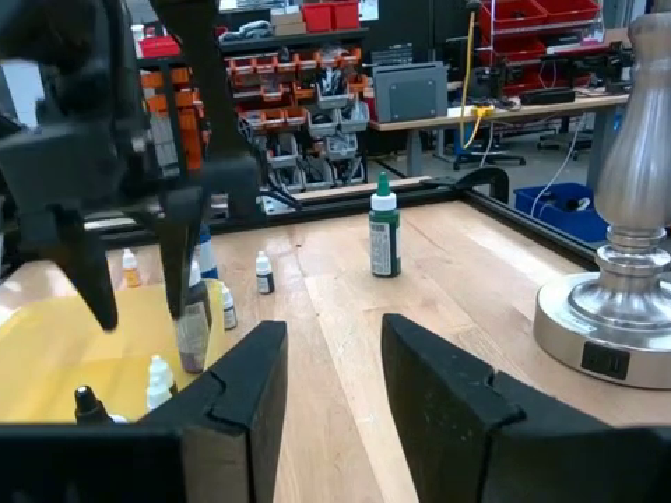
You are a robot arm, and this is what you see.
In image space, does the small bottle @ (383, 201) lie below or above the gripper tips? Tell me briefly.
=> The small bottle @ (383, 201) appears above the gripper tips in the shot.
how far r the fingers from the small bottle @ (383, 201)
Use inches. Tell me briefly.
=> 16 inches, roughly.
